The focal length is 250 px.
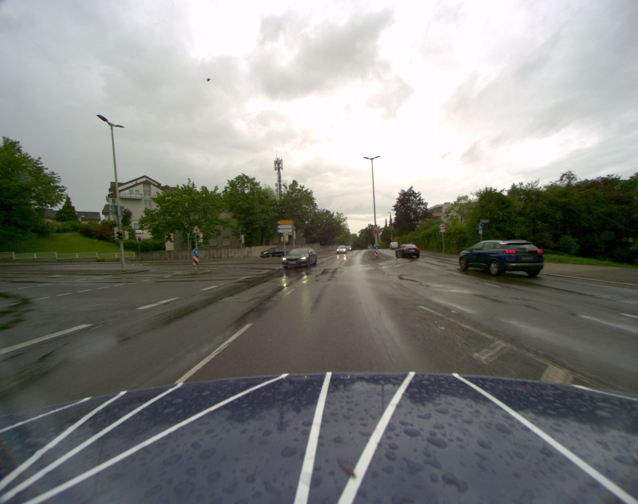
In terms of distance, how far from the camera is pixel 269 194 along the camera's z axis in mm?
44745

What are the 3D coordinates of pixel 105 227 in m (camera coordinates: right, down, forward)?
(-41.56, -4.78, 50.06)

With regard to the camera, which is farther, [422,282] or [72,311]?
[422,282]

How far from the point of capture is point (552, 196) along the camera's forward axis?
71.6 ft

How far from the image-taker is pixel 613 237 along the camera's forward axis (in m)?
26.7

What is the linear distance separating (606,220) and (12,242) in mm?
73258

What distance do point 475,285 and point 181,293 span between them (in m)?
11.5

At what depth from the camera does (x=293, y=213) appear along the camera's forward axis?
43.8 meters

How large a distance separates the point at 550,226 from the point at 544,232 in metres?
0.79

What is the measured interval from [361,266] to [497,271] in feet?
31.0

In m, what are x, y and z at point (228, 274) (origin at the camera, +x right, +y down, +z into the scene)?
(-5.79, 1.44, 16.24)

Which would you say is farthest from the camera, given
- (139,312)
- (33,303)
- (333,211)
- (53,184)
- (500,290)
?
(333,211)

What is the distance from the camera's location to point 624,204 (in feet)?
79.9

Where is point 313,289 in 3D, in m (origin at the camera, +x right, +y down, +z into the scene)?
(-0.20, 1.48, 9.93)

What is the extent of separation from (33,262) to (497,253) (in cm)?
4558

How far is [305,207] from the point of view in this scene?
44.7m

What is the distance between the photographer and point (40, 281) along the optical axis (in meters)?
14.7

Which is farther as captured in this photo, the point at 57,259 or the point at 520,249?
the point at 57,259

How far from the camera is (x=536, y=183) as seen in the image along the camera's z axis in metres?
24.3

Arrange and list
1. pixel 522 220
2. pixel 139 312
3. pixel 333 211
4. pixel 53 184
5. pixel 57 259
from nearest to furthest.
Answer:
pixel 139 312
pixel 522 220
pixel 57 259
pixel 53 184
pixel 333 211

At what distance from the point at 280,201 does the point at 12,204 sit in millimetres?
33058

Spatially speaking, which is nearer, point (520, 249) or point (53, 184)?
point (520, 249)

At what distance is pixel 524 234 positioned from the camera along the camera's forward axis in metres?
22.5
